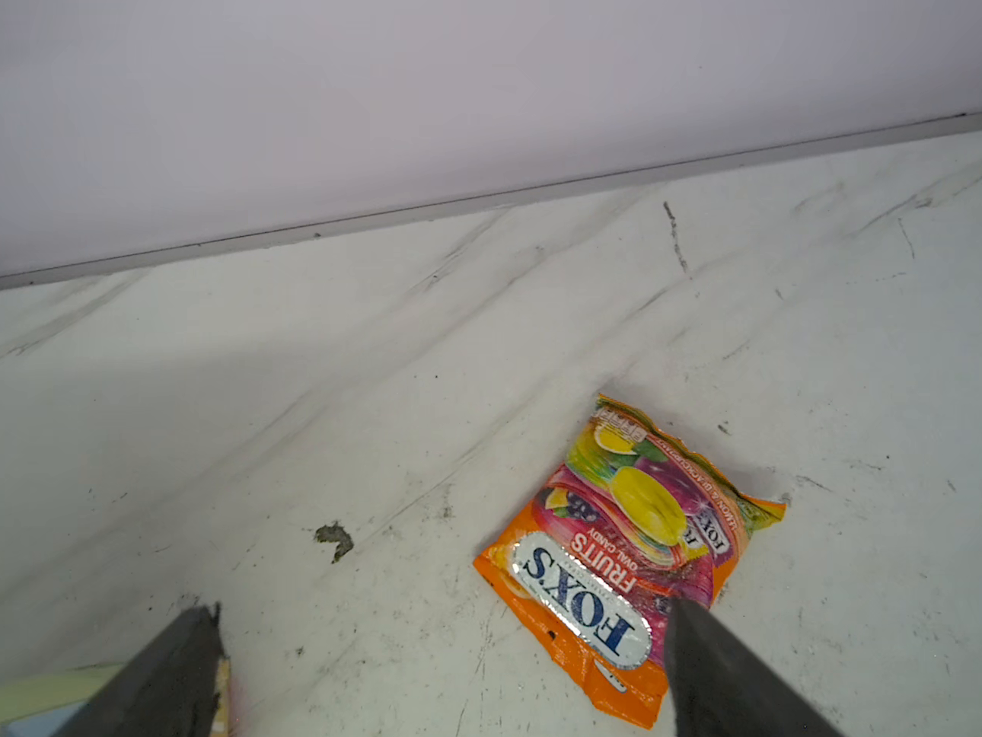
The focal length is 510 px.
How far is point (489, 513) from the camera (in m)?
0.38
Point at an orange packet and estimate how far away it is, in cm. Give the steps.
Location: (633, 529)
Edge pixels: (552, 660), (688, 450)
Apparent size = √((688 − 552)² + (660 − 450)²) = 250 px
Real size ≈ 15.7 cm
Distance from the camera = focal length × real size / apparent size = 510 × 15.7 / 250 = 32.0 cm
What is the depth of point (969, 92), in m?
0.45
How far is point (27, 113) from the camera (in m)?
0.42
